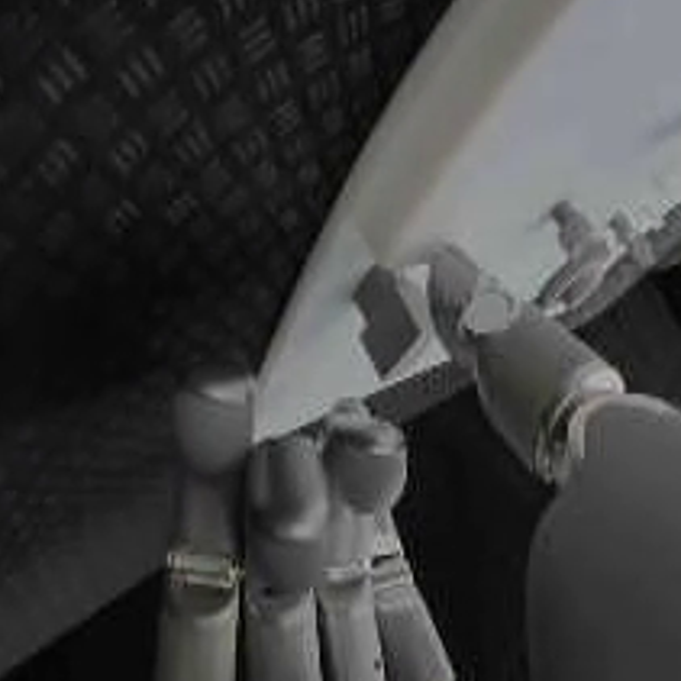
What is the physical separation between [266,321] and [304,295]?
18 millimetres

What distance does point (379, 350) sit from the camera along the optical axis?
0.122m

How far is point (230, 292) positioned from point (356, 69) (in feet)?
0.174

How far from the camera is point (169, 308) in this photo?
0.102 meters

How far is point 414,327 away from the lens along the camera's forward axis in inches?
4.35

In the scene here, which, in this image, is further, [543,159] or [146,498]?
[146,498]

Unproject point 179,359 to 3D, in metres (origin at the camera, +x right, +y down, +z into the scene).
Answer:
(-0.044, 0.003, 0.119)

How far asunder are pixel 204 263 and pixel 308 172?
0.028 meters

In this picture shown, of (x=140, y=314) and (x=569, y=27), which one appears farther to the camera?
(x=140, y=314)

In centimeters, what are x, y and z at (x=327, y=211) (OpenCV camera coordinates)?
(-0.4, -2.6, 11.2)

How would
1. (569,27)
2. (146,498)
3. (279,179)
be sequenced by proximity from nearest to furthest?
(569,27) < (279,179) < (146,498)

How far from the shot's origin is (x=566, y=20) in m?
0.066

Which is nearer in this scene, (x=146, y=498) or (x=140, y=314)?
(x=140, y=314)

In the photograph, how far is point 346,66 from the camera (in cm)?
8.1

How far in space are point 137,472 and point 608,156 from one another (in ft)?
0.612

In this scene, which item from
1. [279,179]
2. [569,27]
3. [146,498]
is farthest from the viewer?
[146,498]

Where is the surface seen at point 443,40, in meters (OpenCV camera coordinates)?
(0.017, -0.049, 0.080)

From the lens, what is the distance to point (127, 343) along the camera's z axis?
0.332ft

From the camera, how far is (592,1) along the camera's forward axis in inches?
2.50

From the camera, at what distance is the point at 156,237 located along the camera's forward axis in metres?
0.086

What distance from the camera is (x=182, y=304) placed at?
0.105 metres

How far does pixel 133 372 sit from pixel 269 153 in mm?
57
